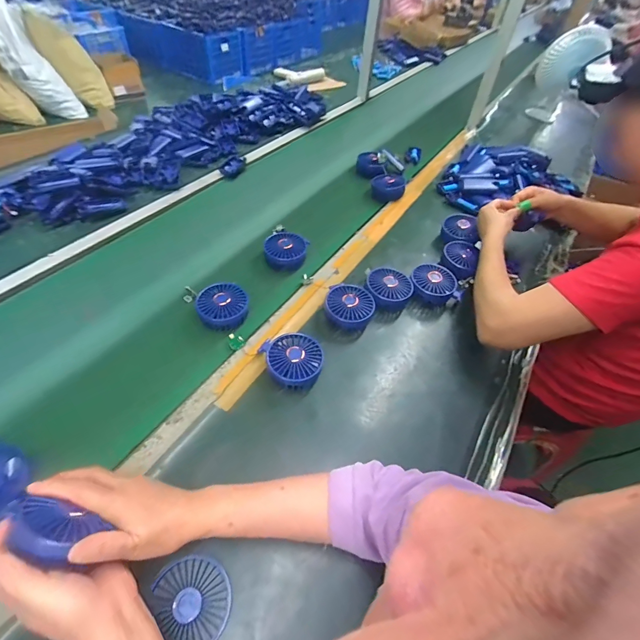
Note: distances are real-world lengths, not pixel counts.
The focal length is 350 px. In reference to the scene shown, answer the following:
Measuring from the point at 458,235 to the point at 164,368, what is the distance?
25.24 inches

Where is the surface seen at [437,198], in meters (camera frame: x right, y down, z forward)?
(0.306, -0.318, 0.924)

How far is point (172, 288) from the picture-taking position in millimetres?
703

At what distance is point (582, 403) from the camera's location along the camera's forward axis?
684mm

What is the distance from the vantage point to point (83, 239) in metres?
0.721

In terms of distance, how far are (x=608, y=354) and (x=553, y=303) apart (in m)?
0.197

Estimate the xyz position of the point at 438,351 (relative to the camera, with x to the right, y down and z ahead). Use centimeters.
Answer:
(21.0, 5.5, 62.8)

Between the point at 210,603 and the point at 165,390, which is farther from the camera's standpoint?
the point at 165,390

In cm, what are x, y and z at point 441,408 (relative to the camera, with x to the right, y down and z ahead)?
(19.3, 13.9, 56.1)

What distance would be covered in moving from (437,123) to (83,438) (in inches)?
48.87

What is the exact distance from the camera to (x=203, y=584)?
39.0 cm

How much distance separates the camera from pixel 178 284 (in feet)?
2.318

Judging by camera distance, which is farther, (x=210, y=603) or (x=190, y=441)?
(x=190, y=441)

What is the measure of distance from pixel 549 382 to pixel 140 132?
1.214 metres

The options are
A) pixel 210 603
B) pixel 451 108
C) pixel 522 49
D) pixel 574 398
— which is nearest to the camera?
pixel 210 603

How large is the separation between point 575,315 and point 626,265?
0.086m

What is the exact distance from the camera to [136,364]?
572mm

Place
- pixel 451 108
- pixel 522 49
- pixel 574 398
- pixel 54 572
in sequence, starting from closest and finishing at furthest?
1. pixel 54 572
2. pixel 574 398
3. pixel 451 108
4. pixel 522 49

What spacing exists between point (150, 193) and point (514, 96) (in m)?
1.506

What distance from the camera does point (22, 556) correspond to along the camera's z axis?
0.291 m

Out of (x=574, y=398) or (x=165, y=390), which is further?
(x=574, y=398)

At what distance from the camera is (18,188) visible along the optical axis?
29.47 inches

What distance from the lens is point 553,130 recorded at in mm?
1317
